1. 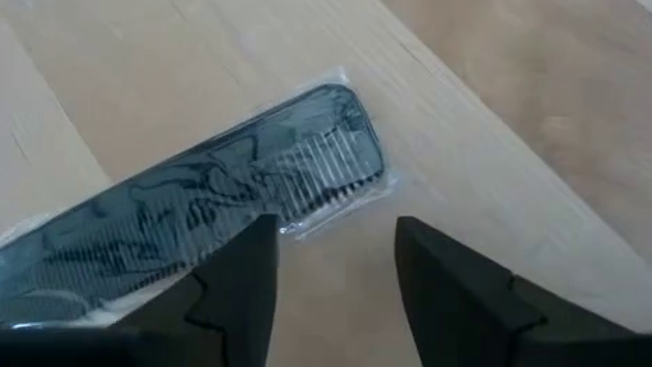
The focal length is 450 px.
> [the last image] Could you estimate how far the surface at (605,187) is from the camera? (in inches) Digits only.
4.5
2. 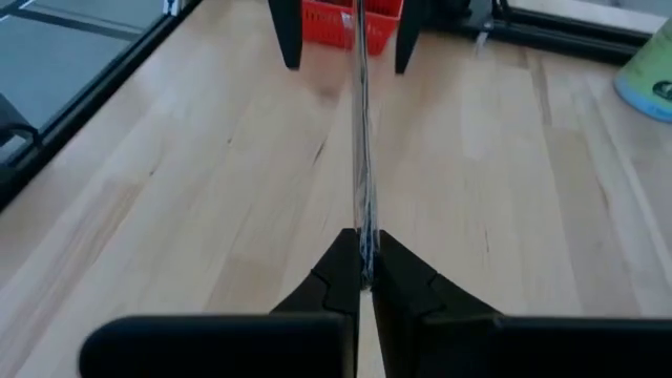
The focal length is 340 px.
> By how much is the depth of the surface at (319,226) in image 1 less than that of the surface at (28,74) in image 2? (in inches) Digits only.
54.1
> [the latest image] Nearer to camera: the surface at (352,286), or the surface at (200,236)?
surface at (352,286)
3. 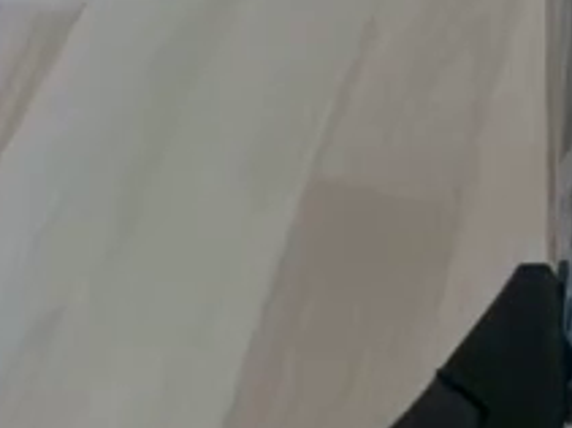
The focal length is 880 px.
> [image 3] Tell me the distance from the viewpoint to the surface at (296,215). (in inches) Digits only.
10.1
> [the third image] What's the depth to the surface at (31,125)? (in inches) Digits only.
11.4
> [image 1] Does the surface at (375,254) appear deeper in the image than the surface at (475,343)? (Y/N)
Y.
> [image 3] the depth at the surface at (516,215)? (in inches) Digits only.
9.5
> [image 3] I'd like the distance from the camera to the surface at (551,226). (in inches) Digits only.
9.1
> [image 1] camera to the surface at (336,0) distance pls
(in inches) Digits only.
5.1
